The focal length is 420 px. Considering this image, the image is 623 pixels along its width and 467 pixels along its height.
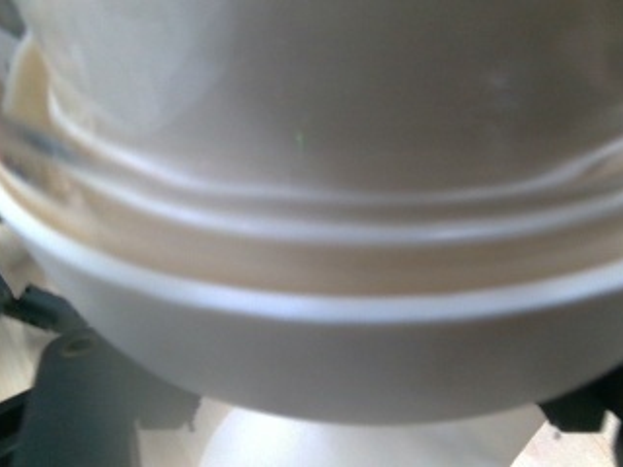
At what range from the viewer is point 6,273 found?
0.919ft

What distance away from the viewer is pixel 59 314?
226 mm

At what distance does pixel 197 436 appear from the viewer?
0.666ft

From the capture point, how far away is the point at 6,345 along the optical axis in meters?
0.247

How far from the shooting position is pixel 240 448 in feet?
0.625

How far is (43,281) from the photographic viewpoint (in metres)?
0.279

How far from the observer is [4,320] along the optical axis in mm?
260

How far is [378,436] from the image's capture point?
0.629 feet
